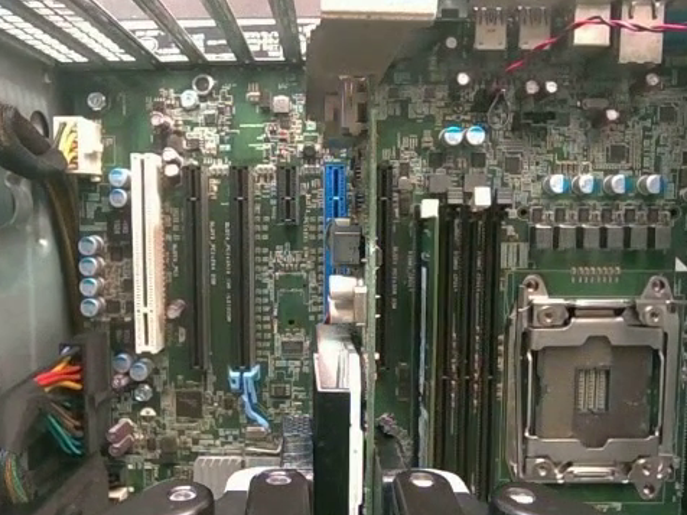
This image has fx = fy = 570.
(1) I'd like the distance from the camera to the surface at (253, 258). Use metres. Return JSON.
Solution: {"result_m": 0.252}
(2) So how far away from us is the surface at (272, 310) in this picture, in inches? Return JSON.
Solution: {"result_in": 10.0}
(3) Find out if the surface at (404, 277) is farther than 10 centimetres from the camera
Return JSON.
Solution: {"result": true}
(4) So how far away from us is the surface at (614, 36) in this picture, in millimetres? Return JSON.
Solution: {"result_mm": 224}
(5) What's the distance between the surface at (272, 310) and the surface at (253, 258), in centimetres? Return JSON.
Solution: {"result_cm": 2.5}
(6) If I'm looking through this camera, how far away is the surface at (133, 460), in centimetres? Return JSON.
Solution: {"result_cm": 25.8}
